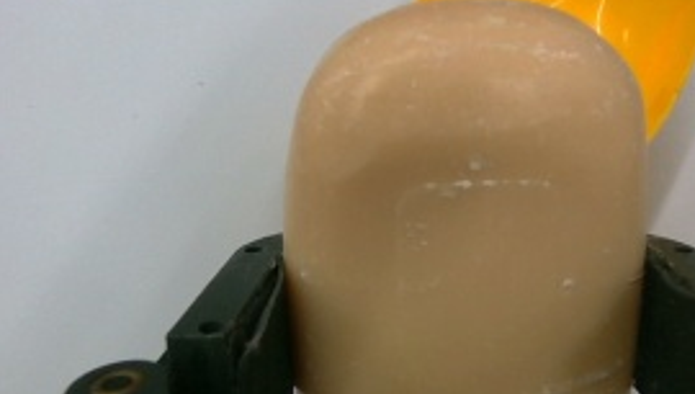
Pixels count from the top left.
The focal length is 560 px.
Prompt: what is distance of the orange bowl near (629, 1) to the camera
Use a full sentence.
Response: Looking through the camera, the orange bowl near (629, 1) is about 16.6 cm away.

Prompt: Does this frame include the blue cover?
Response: Nope.

Prompt: What's the depth to the spot at pixel (500, 124)? Use a full sentence.
Response: The spot at pixel (500, 124) has a depth from the camera of 7.3 cm.

Prompt: Say which is nearer to the lens: the spot at pixel (480, 392) or the spot at pixel (356, 14). Use a full sentence.
Response: In the depth comparison of the spot at pixel (480, 392) and the spot at pixel (356, 14), the closer one is the spot at pixel (480, 392).

